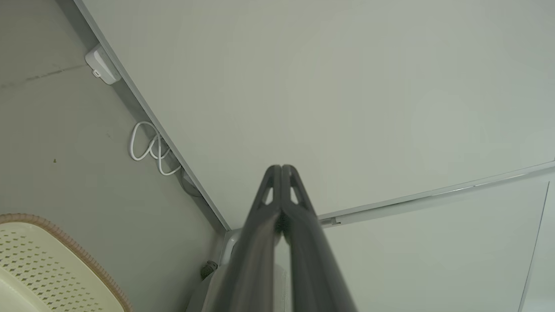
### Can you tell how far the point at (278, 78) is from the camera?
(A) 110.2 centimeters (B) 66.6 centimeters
(B) 66.6 centimeters

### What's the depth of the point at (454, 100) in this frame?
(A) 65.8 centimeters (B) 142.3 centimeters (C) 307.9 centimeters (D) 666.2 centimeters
(A) 65.8 centimeters

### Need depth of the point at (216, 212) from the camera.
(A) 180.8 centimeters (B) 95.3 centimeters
(B) 95.3 centimeters

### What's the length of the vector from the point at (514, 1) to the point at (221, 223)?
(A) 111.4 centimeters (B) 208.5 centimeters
(A) 111.4 centimeters

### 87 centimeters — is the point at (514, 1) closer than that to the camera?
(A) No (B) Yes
(B) Yes

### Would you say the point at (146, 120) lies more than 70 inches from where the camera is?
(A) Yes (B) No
(B) No

